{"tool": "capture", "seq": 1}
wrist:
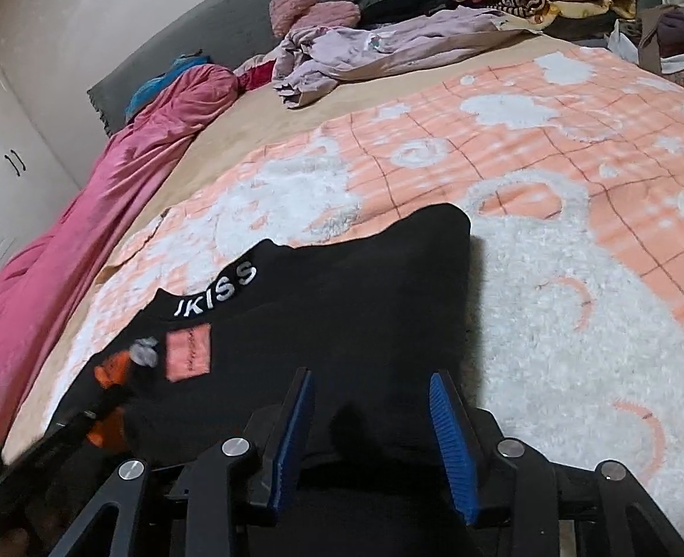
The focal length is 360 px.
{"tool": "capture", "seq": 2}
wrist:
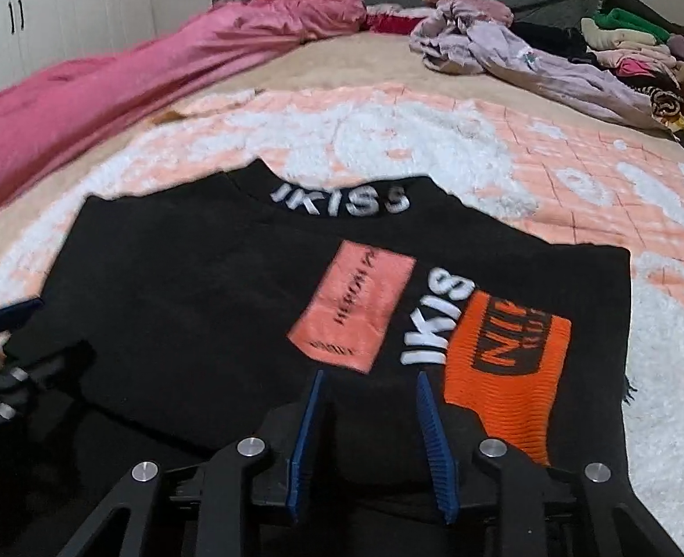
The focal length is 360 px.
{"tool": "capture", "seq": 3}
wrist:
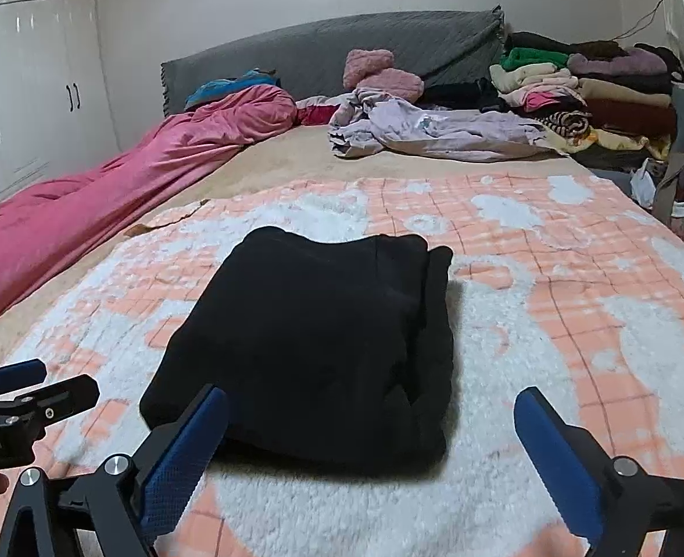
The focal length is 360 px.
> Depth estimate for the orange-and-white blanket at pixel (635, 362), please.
7.9 in.
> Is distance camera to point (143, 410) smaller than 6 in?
No.
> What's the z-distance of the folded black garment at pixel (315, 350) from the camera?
8.4 in.
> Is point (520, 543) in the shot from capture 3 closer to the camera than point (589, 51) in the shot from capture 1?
Yes.
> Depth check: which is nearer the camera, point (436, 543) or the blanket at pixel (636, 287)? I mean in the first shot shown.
Point (436, 543).
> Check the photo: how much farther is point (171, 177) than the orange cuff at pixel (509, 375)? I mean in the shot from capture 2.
7.4 in.
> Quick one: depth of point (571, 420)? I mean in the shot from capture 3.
7.0 in.
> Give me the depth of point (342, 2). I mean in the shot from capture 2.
45.4 in.
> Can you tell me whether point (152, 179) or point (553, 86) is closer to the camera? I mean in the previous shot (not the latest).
Point (152, 179).
